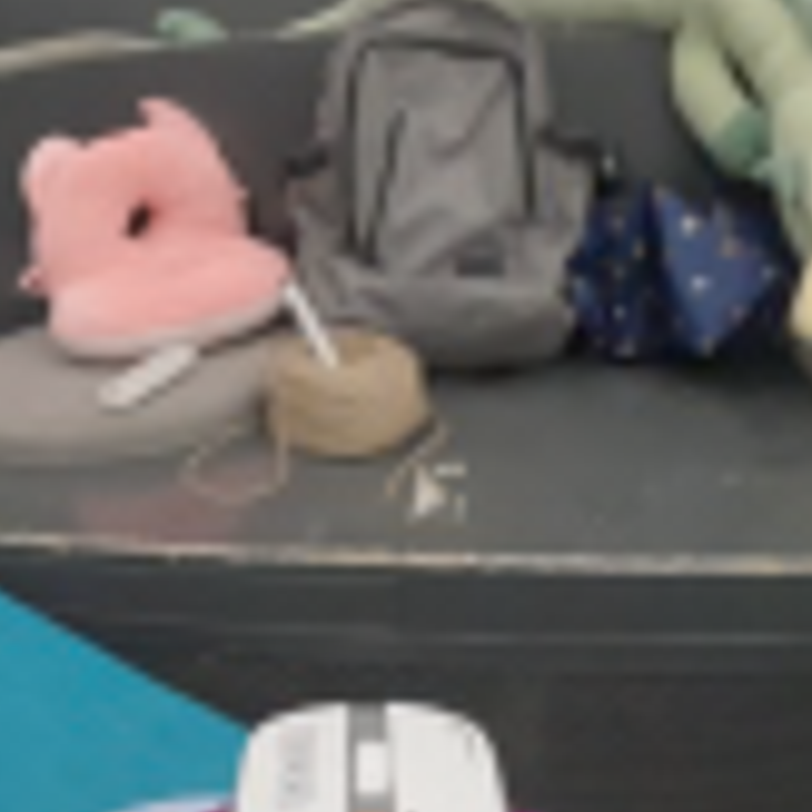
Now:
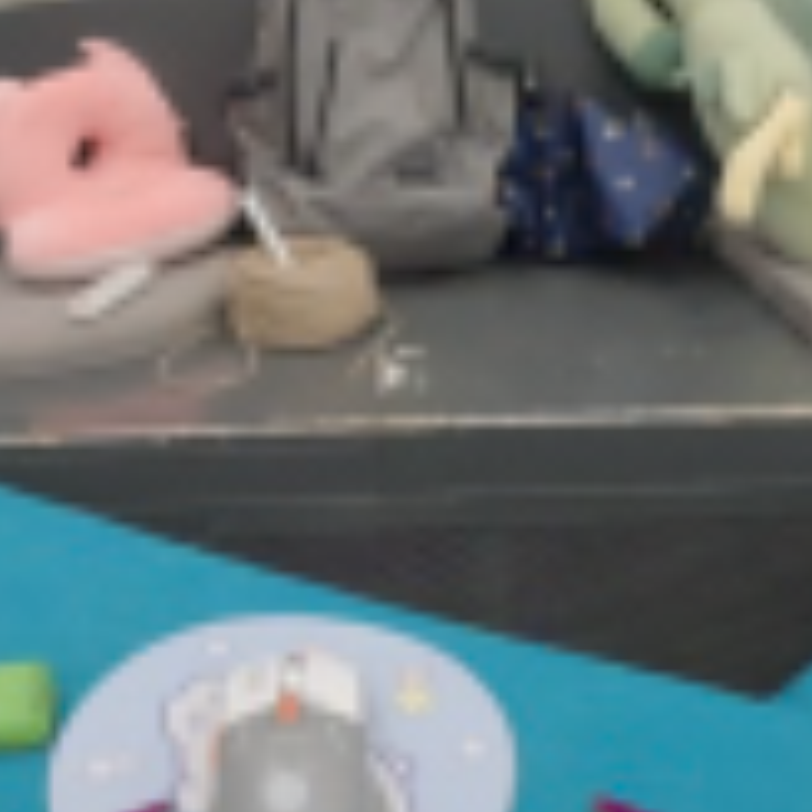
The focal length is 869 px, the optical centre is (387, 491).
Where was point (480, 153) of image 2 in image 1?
[547, 244]
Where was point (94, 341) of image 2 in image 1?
[125, 432]
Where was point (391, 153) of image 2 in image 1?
[451, 242]
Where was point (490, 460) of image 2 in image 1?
[518, 604]
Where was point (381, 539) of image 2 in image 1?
[399, 675]
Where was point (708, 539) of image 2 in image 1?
[751, 695]
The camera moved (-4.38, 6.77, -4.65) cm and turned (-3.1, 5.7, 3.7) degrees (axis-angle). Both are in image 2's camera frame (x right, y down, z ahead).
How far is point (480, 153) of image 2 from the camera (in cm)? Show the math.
Same point in image 1: (547, 244)
Lens distortion: too large to triangulate
Depth by eye ≈ 96.1 cm
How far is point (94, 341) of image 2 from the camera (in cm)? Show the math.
Same point in image 1: (125, 432)
Lens distortion: too large to triangulate
Depth by eye ≈ 79.4 cm
